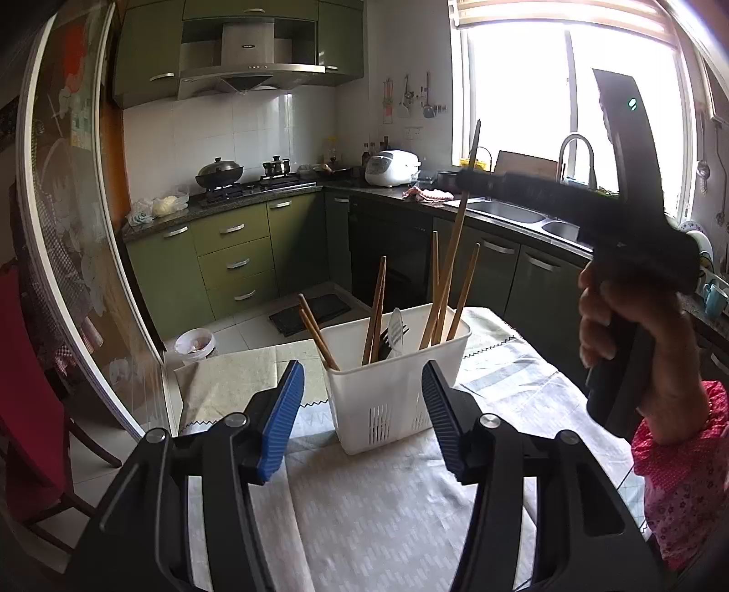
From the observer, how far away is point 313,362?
0.448m

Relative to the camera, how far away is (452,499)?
0.241 meters

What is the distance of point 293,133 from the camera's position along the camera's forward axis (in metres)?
1.908

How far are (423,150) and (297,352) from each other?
1.650m

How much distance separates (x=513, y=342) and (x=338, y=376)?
39.2 cm

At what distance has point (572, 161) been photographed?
3.276 feet

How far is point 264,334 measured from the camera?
5.456 feet

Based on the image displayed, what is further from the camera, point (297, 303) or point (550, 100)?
point (297, 303)

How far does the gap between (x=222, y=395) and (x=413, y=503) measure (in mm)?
314

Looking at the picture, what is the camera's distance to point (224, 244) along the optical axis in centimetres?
147.0

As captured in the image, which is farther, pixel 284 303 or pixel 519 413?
pixel 284 303

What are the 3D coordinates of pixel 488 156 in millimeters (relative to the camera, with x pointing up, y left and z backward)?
(816, -726, -1344)

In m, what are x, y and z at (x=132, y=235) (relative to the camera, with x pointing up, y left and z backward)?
(0.332, 1.212, -1.086)

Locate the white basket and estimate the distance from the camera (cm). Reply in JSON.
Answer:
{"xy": [392, 387], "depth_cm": 25.0}

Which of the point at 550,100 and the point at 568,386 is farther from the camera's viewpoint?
the point at 550,100

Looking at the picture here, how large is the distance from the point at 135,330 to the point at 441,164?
6.443 feet

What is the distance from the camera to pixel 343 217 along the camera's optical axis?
64.29 inches

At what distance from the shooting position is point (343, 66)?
4.933 feet
